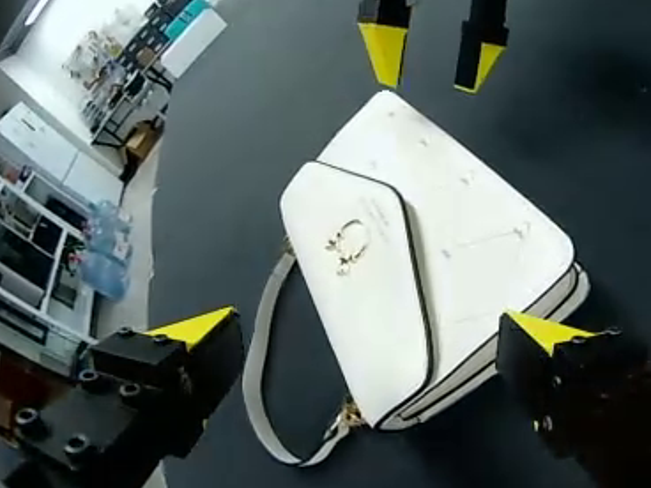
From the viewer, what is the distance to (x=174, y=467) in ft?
1.080

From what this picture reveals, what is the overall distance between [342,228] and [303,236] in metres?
0.037

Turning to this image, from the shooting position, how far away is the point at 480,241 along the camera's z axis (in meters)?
0.167

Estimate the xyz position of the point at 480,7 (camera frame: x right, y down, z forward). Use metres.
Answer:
(0.096, -0.148, 0.187)

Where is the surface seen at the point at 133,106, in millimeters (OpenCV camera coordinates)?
(-2740, -1784, 4491)

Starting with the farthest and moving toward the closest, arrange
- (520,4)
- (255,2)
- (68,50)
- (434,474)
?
(68,50)
(255,2)
(520,4)
(434,474)

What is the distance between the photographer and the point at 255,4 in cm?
118.0

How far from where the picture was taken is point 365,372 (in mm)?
188

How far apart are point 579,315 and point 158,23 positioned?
5.273 metres

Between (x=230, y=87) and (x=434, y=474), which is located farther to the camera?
(x=230, y=87)

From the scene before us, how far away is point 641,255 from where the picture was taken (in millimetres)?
154

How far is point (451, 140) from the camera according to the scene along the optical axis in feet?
0.701

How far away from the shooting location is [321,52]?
0.539 meters

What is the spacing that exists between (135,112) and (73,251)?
2.367 metres

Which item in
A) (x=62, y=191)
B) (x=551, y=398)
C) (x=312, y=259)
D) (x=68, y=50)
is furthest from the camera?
(x=68, y=50)

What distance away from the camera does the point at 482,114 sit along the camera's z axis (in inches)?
10.85

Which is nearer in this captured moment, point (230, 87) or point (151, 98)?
point (230, 87)

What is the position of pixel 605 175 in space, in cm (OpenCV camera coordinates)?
(17.6, -3.7, 18.5)

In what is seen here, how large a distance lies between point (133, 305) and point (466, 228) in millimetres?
3048

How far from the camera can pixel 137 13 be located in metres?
3.940

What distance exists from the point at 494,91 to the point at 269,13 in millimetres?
916

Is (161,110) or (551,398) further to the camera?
(161,110)

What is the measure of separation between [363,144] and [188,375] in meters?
0.219
